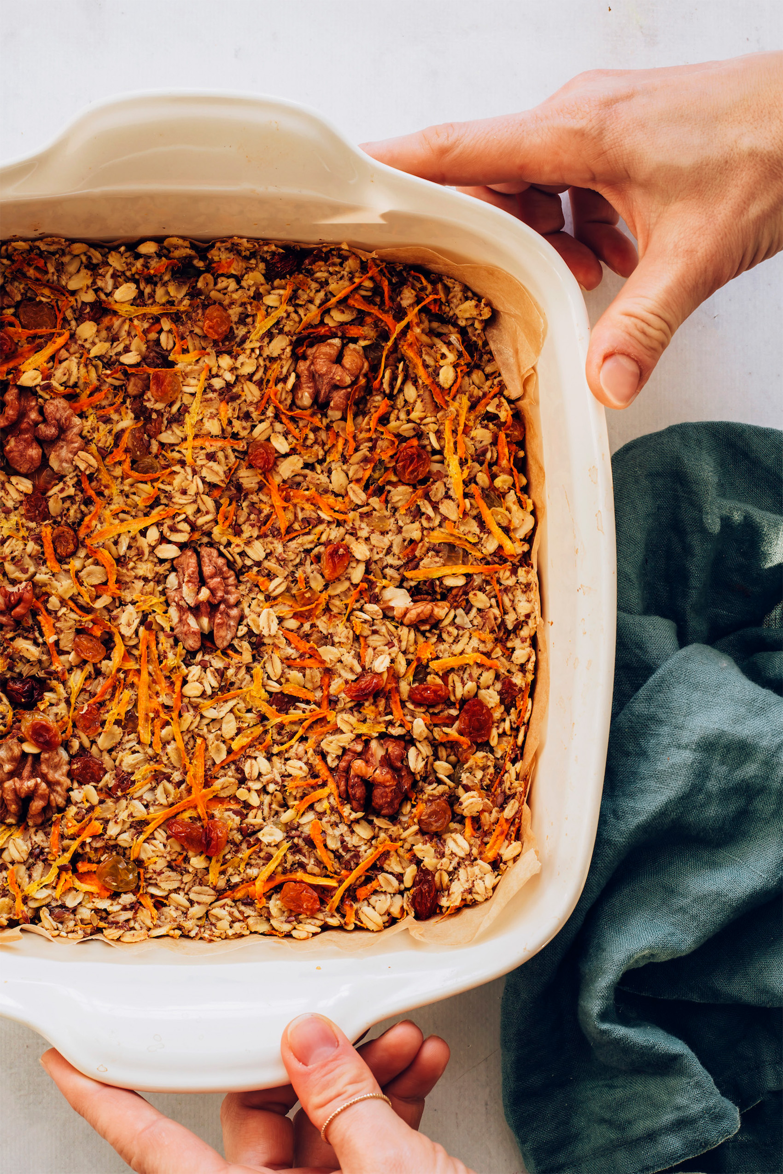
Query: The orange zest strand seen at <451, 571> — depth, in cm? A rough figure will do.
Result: 30 cm
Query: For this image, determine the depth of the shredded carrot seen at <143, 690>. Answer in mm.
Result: 299 mm
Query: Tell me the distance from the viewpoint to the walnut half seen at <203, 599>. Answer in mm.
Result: 298 mm
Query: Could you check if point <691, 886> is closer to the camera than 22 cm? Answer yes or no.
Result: no
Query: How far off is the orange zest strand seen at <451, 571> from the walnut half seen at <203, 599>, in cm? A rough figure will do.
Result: 7 cm
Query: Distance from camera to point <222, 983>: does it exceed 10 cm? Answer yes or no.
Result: yes
